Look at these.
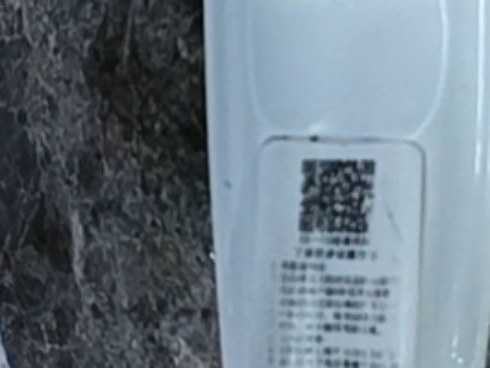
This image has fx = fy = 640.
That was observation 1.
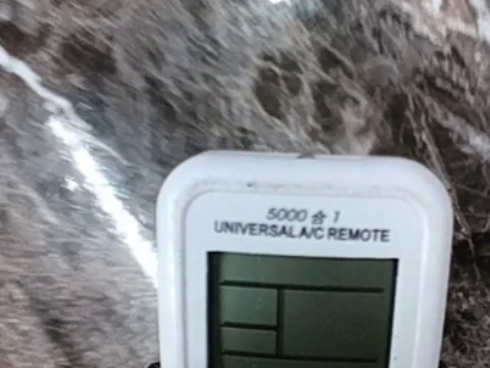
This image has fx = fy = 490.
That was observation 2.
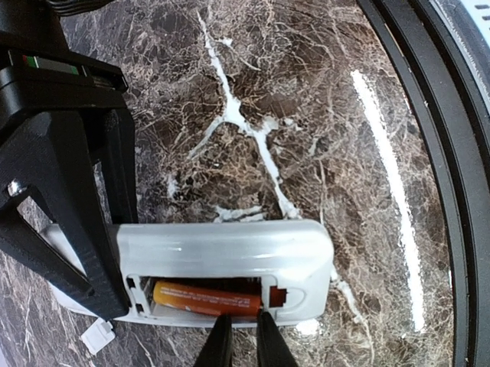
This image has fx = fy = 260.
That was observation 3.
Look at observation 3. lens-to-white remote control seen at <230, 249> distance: 8.7 centimeters
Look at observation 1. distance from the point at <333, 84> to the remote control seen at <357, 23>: 0.9 centimeters
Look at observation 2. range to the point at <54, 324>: 16.5 centimeters
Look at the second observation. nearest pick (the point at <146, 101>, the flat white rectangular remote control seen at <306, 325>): the flat white rectangular remote control seen at <306, 325>
